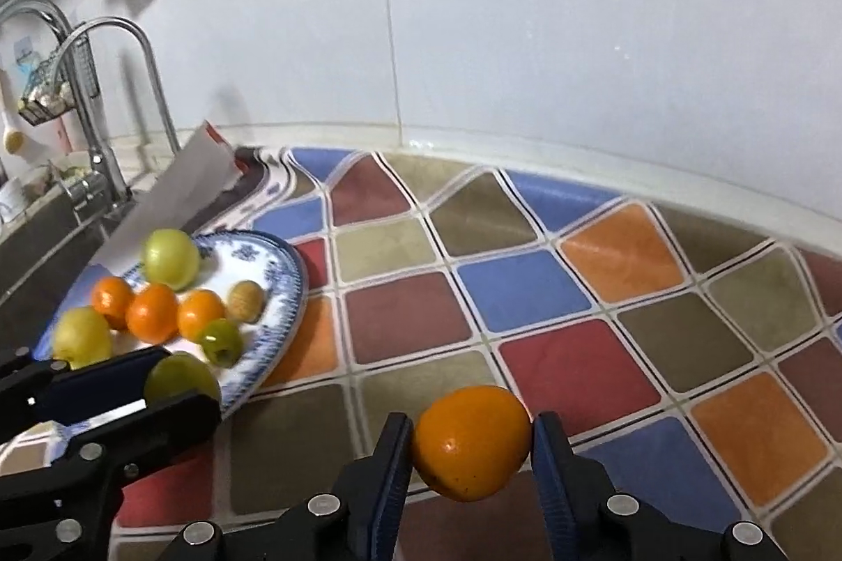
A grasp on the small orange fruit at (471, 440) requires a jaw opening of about 1.3 inches.
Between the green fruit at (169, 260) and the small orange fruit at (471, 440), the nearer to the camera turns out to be the small orange fruit.
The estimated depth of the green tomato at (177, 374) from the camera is 4.6 inches.
